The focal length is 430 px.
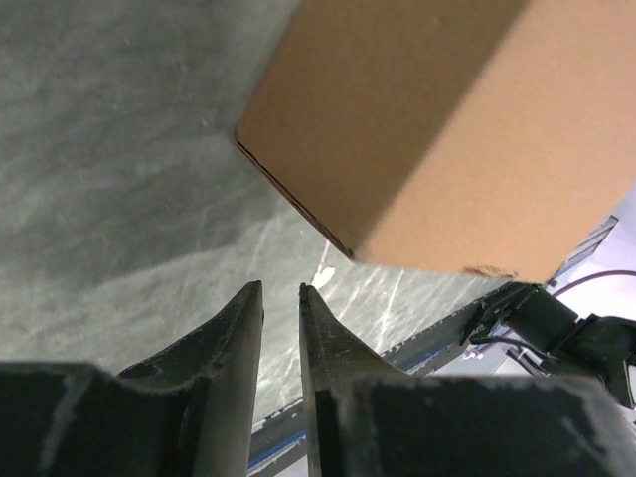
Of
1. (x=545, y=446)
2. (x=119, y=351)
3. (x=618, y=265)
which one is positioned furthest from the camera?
(x=618, y=265)

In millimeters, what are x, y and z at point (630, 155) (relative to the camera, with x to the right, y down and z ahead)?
(126, -33, 177)

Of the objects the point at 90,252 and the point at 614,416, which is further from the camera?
the point at 90,252

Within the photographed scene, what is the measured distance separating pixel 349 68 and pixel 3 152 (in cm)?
8.3

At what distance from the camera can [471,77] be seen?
86 millimetres

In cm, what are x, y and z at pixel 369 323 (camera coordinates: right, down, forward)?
(3.5, 5.9, 29.8)

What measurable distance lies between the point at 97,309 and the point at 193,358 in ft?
0.249

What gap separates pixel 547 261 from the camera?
20.6cm

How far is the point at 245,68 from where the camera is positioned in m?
0.119

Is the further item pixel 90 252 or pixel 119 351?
pixel 119 351

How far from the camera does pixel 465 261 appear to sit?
0.473ft

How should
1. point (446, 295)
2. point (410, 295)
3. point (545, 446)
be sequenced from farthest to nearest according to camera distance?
point (446, 295), point (410, 295), point (545, 446)

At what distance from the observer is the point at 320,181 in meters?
0.109

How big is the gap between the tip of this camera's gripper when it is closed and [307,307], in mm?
35

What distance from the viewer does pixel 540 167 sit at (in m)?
0.131

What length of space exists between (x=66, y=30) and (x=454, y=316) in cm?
41.0

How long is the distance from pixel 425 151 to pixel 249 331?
0.206ft

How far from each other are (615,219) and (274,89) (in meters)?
0.743

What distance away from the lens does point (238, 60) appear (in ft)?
0.382

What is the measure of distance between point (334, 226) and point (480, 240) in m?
0.059

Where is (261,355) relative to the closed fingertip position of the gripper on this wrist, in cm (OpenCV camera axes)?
(-1.7, 4.4, 8.1)

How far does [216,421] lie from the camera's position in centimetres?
6.9

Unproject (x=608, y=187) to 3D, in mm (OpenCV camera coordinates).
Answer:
(124, -22, 188)

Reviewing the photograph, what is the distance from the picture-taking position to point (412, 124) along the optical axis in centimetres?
9.4

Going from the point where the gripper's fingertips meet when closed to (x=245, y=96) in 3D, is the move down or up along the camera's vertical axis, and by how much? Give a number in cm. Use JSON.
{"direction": "up", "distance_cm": 6.0}

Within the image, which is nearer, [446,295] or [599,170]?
[599,170]

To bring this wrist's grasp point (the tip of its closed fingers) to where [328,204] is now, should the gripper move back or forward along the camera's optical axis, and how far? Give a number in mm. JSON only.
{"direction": "back", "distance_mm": 41}
